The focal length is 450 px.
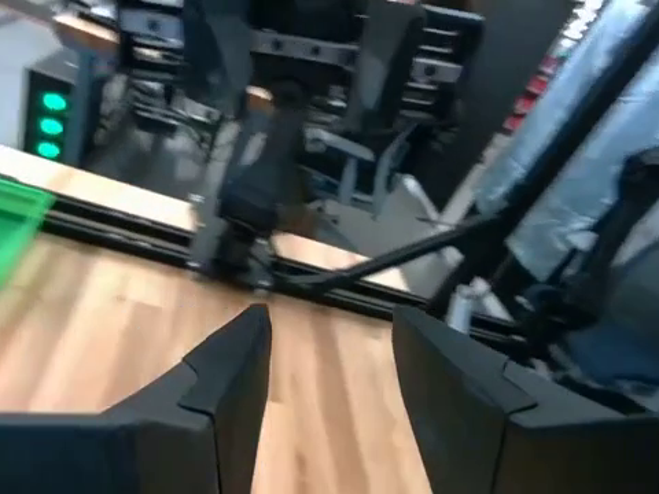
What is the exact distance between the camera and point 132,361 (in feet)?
1.577

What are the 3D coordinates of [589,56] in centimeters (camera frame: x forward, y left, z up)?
(261.6, -146.7, 107.6)

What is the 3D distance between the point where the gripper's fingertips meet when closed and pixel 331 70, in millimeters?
170

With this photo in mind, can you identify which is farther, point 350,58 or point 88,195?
point 88,195

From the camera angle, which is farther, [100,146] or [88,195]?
[100,146]

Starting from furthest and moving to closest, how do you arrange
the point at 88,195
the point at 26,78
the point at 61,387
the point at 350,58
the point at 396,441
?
the point at 26,78 > the point at 88,195 > the point at 396,441 > the point at 61,387 > the point at 350,58

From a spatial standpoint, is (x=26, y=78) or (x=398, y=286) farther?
(x=26, y=78)

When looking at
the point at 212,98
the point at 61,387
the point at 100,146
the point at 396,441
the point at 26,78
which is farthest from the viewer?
the point at 100,146

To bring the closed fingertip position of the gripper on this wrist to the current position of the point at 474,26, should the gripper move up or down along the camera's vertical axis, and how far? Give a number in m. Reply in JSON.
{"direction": "up", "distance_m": 0.132}

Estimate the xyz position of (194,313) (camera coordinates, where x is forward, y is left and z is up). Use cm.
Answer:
(58.0, 18.0, -8.9)

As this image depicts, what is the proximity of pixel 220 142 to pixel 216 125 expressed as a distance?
10.7 cm

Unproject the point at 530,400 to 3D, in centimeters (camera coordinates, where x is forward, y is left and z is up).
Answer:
(6.5, -2.8, -2.2)

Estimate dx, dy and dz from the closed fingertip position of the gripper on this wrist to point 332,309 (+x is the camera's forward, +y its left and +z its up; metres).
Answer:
(0.612, -0.003, -0.081)

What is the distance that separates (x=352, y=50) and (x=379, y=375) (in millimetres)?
506

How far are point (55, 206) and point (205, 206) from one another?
0.232 m

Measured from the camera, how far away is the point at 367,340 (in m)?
0.696

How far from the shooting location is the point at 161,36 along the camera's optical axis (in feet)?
0.714

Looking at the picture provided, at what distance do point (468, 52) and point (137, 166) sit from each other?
2308 mm

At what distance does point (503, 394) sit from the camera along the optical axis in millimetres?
67

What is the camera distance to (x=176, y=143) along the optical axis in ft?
8.738

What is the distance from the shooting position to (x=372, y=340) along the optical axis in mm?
701

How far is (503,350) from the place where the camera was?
84.8cm

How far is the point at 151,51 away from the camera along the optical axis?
0.225 metres

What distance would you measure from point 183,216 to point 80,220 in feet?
0.549

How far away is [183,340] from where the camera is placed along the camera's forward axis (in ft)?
1.761

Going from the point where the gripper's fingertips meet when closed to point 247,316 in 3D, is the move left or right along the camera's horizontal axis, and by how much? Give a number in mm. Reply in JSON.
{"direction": "left", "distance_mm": 20}

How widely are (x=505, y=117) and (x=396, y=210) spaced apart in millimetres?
1041
